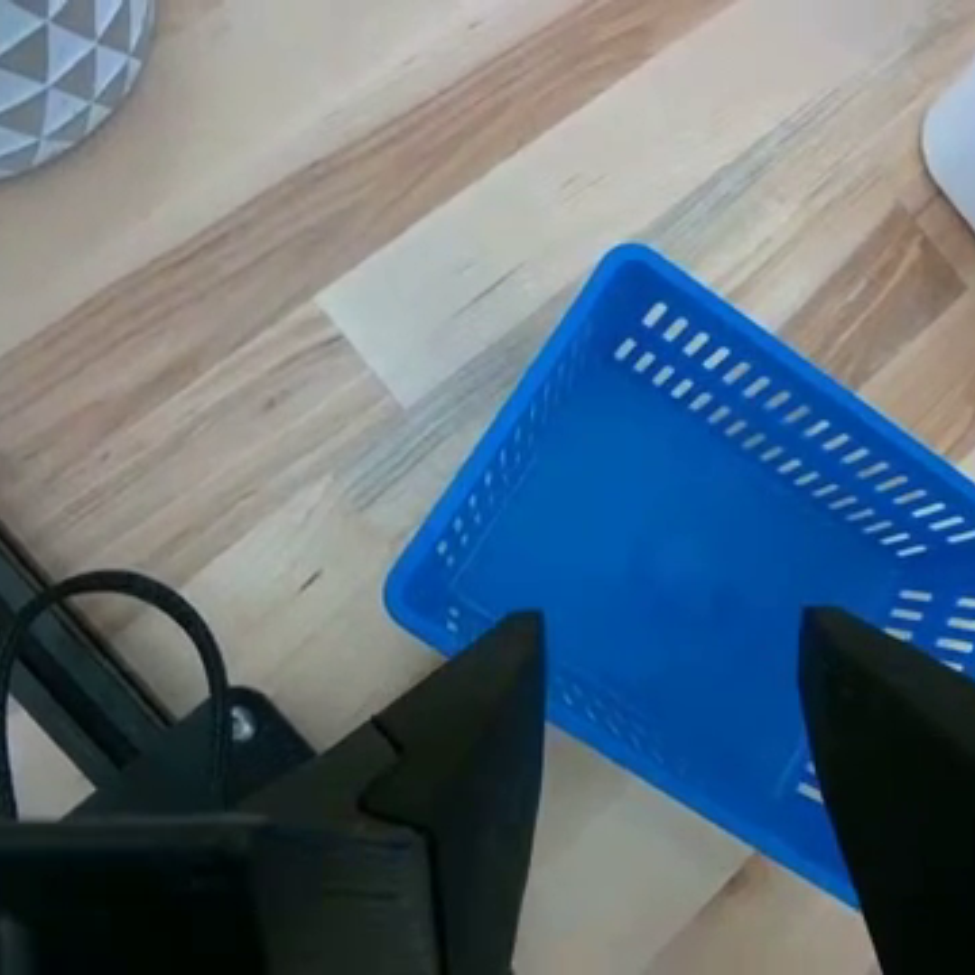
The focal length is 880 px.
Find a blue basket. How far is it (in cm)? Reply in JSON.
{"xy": [686, 496], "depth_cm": 28.1}
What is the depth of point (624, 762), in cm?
21.0
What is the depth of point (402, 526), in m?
0.261
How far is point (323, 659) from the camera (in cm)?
25.2
